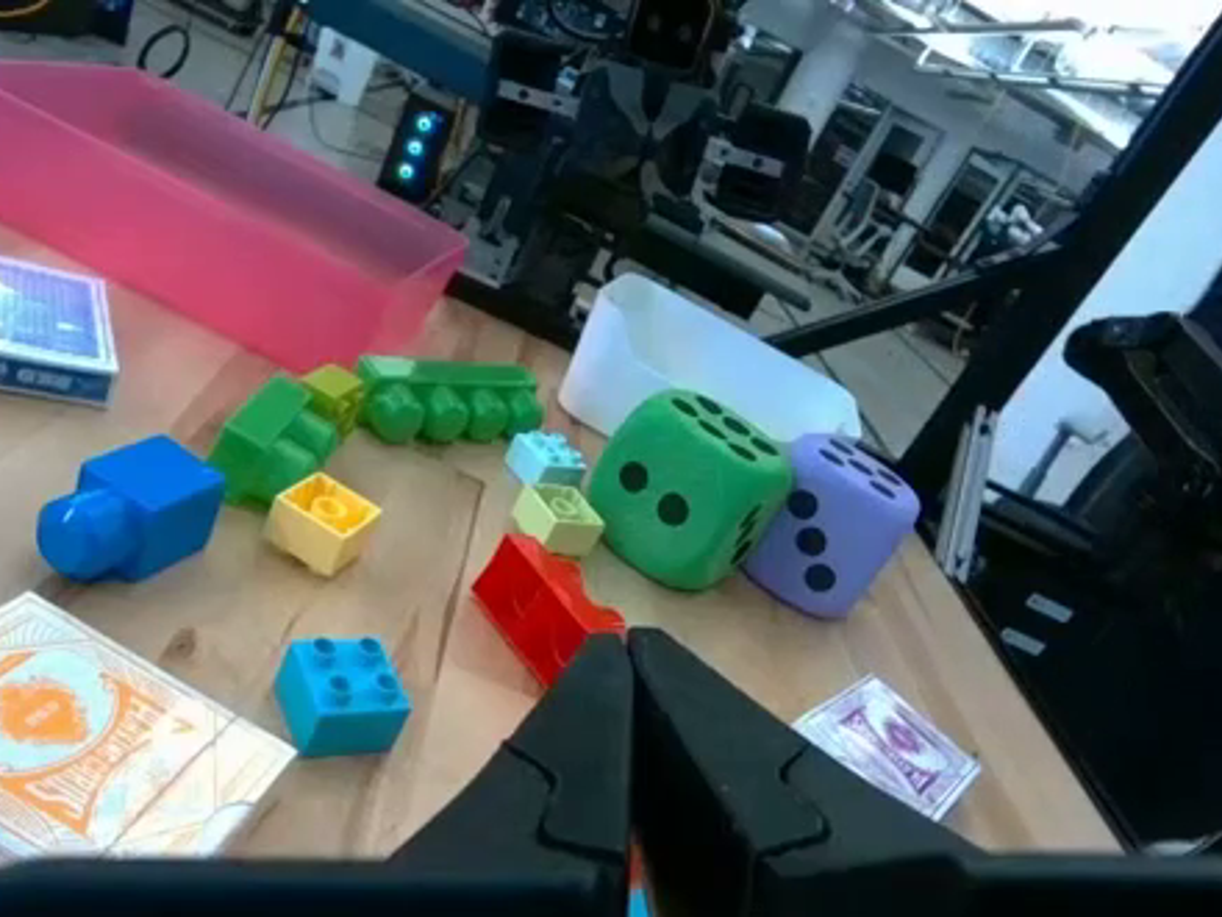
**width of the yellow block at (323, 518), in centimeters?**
Maybe 3.6 cm.

